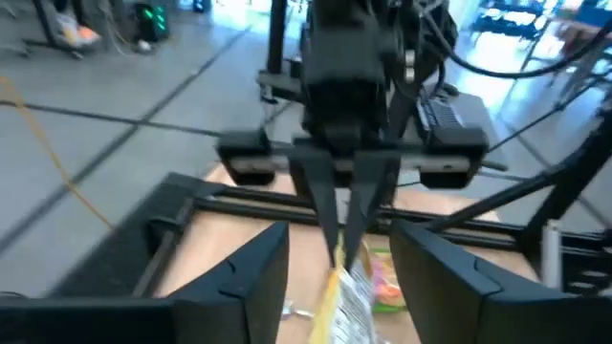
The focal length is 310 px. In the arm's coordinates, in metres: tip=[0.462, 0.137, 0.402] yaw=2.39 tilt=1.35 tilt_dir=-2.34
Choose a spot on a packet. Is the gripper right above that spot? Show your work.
Packet: at (349, 301)
Where the gripper would land: (318, 324)
Gap right in the picture ≈ 0.017 m
Gap up in the picture ≈ 0.019 m
Picture right, in the arm's axes = (cos(yaw), sin(yaw)) = (cos(2.39), sin(2.39)) = (-0.731, 0.683)
Picture up, in the arm's axes = (-sin(yaw), cos(yaw)) = (-0.683, -0.731)
Move = gap right × picture right + gap up × picture up = 0.017 × (-0.731, 0.683) + 0.019 × (-0.683, -0.731) = (-0.025, -0.002) m
New position = tip + move = (0.462, 0.137) + (-0.025, -0.002) = (0.437, 0.135) m
Distance to move = √((-0.025)² + (-0.002)²) = 0.025 m
Lined up (within 0.02 m)? 0.025 ≥ 0.02, so no
